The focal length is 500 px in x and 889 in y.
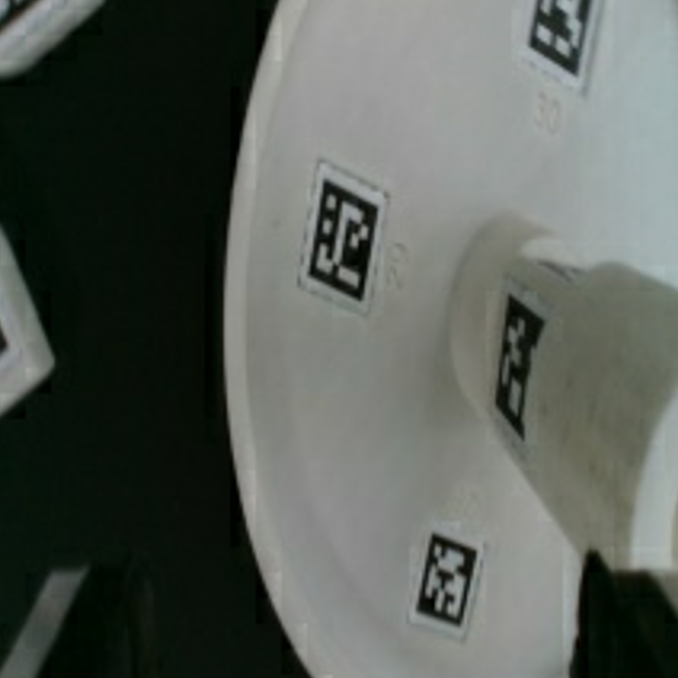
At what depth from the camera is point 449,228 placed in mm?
181

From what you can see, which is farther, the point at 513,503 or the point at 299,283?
the point at 513,503

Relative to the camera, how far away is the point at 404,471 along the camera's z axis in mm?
192

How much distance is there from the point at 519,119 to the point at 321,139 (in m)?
0.071

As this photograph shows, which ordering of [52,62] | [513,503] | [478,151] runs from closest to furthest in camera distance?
1. [52,62]
2. [478,151]
3. [513,503]

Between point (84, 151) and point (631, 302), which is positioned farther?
point (84, 151)

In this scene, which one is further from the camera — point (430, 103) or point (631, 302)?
point (430, 103)

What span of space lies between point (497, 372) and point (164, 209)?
112mm

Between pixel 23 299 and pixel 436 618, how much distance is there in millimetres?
162

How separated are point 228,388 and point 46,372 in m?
0.060

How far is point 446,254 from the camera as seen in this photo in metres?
0.182

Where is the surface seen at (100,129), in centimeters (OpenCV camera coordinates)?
(-7.6, -3.8, 16.2)

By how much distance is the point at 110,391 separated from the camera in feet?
0.573

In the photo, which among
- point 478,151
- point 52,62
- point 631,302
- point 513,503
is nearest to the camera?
point 631,302

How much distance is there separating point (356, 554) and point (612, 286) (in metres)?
0.107

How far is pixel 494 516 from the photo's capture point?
0.201 meters

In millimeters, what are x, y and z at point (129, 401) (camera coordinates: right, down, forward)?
(-73, 12, 176)

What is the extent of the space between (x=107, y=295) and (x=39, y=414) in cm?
3.3

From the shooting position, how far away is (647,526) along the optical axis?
0.320 ft

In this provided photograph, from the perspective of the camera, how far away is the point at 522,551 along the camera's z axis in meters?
0.206

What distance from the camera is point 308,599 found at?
0.612ft

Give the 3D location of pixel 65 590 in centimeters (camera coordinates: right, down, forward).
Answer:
(-4.1, 2.1, 7.6)

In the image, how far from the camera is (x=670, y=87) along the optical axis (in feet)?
0.610
